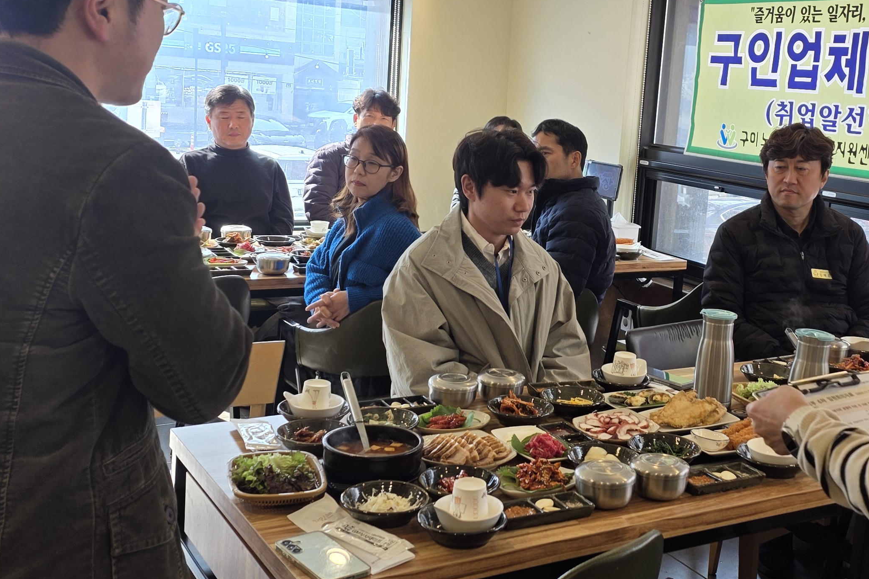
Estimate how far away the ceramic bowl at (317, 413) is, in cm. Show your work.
Opposite edges: (279, 407), (347, 406)
Actual size ~ 13.8 cm
Size in pixels = sqrt((347 - 279)**2 + (407 - 406)**2) = 68 px
Focal length ~ 1120 px
Depth = focal length * actual size / size in pixels = 1120 * 13.8 / 68 = 227.3 cm
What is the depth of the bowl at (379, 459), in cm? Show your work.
Opposite edges: (322, 456), (422, 450)
Actual size ~ 17.4 cm
Size in pixels = sqrt((422 - 322)**2 + (456 - 450)**2) = 100 px
Depth = focal length * actual size / size in pixels = 1120 * 17.4 / 100 = 194.9 cm
